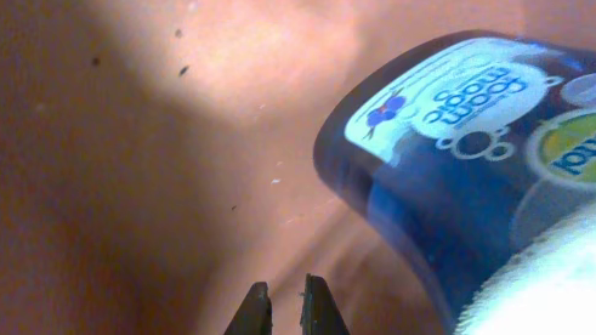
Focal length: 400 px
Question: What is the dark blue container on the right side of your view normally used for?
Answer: It is normally used for holding and dispensing a foaming product such as soap.

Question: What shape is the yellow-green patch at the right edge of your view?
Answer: Round, cut off by the edge

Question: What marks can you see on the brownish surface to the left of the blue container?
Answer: The surface is scattered with small dark and light specks.

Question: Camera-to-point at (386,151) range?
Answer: 4.5 inches

